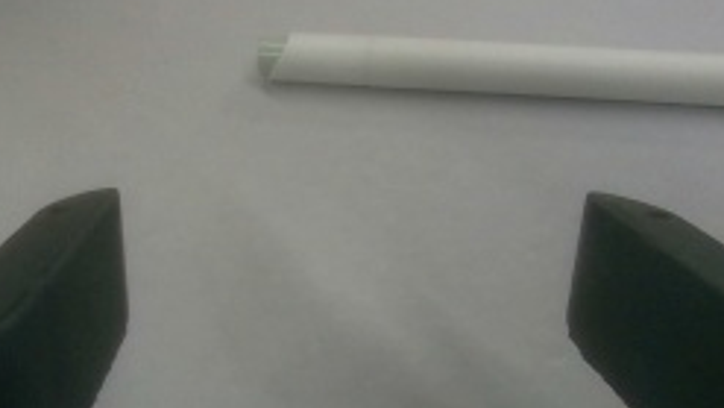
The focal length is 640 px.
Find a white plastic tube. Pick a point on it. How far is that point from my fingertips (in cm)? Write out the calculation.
Where the fingertips would meet: pixel (342, 219), depth ~ 11.2 cm
White plastic tube: pixel (350, 60), depth ~ 16.1 cm
Forward = object depth - fingertip depth = 16.1 - 11.2 = 4.9 cm
Right of the fingertips ~ 0.6 cm
Down from the fingertips ~ -3.7 cm
Straight-line distance = sqrt(forward**2 + right**2 + down**2) = sqrt(4.9**2 + 0.6**2 + (-3.7)**2) = 6.2 cm
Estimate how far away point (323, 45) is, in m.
0.161
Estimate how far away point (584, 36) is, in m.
0.173
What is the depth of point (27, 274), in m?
0.071
